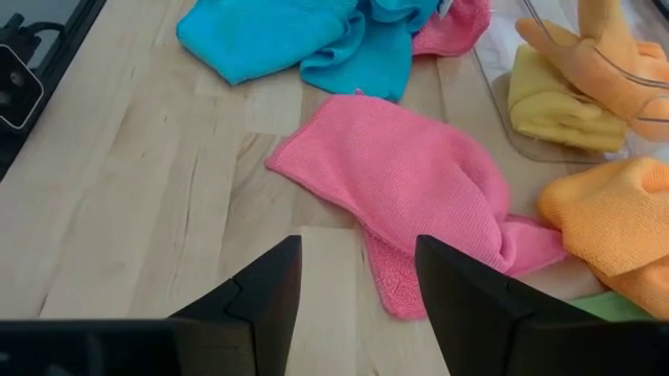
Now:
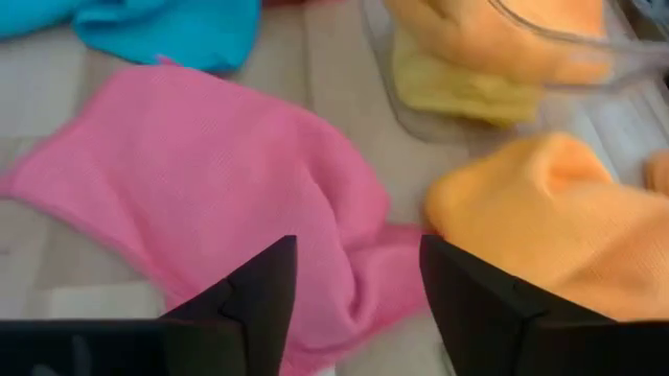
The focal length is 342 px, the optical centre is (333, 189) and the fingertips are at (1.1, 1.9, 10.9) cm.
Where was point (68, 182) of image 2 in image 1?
[306, 163]
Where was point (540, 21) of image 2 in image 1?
[635, 73]
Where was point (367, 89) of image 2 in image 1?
[487, 120]
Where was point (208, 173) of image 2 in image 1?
[396, 163]
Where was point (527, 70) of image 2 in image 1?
[622, 107]
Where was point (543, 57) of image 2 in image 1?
[637, 99]
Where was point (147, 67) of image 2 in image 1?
[347, 95]
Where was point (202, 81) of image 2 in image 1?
[386, 106]
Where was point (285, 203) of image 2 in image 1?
[450, 186]
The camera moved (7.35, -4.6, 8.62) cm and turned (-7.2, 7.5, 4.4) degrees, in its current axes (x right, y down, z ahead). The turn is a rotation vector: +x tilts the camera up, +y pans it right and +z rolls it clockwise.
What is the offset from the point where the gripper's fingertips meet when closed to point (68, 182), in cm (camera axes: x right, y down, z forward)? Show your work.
Same point in image 1: (306, 163)
Lens distortion: small
Without the rotation = (306, 163) rotated by (7.2, -7.5, -4.4) degrees = (256, 122)
Disparity in x = 256 - 68 = 188 px
Pixels from centre = 256 - 333 = -77 px
Depth = (focal length · move right - pixels from centre · move ahead) / disparity = (342 · 7.35 - (-77) · 8.62) / 188 = (2513.7 - (-663.74)) / 188 = 3177.44 / 188 = 16.9 cm
Right of the camera ≈ -13.3 cm
Down from the camera ≈ -0.3 cm
From the fingertips = (right, down, depth) - fingertips = (-13.3, -0.3, 16.9) - (1.1, 1.9, 10.9) = (-14.4, -2.2, 6.0) cm
Between the fingers? no
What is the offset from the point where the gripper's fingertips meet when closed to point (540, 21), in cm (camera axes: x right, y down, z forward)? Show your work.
Same point in image 1: (635, 73)
Lens distortion: small, but the shift is too small to rely on once the turn is undone
Estimated depth ≈ 19.9 cm
Right of the camera ≈ 12.3 cm
Down from the camera ≈ -9.9 cm
From the fingertips = (right, down, depth) - fingertips = (12.3, -9.9, 19.9) - (1.1, 1.9, 10.9) = (11.2, -11.8, 9.0) cm
Between the fingers? no
